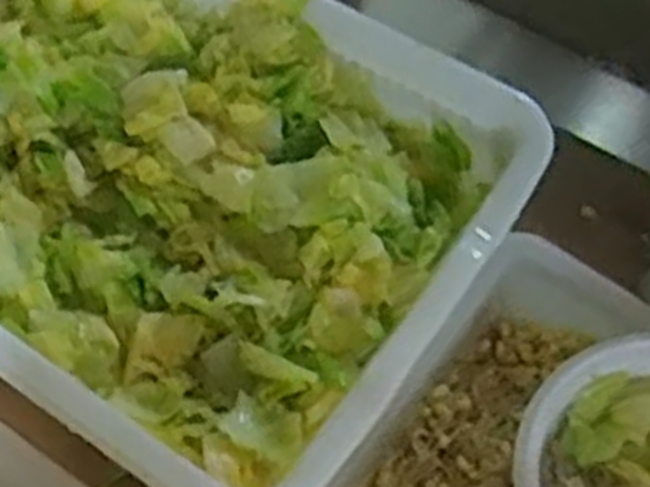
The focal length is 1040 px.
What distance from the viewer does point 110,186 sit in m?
0.647

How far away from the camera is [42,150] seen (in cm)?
65.2

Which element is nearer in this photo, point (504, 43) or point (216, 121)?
point (216, 121)

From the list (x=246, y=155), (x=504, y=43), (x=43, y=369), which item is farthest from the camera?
(x=504, y=43)

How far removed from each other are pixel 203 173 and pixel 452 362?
201 millimetres

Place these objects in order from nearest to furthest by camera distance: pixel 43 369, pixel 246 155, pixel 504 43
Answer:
pixel 43 369
pixel 246 155
pixel 504 43

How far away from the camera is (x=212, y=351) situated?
60.0 cm

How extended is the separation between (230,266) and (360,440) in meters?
0.135

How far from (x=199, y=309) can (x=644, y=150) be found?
0.678 metres

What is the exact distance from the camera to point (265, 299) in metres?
0.595

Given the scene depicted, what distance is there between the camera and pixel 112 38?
2.336ft

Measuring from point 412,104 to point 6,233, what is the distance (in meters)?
0.281

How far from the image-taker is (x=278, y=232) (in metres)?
0.634

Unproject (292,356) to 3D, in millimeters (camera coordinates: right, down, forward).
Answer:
(-19, 64, 596)

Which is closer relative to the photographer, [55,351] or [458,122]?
[55,351]

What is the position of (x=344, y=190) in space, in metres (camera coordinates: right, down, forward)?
(0.010, -0.031, 0.629)

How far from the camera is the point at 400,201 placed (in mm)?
647

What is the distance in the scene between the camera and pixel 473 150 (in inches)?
27.36

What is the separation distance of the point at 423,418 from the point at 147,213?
0.212m

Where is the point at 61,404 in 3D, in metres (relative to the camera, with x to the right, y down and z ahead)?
(-0.144, 0.089, 0.556)

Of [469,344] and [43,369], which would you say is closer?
[43,369]

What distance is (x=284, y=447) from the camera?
562 mm

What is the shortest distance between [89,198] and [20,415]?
142 mm
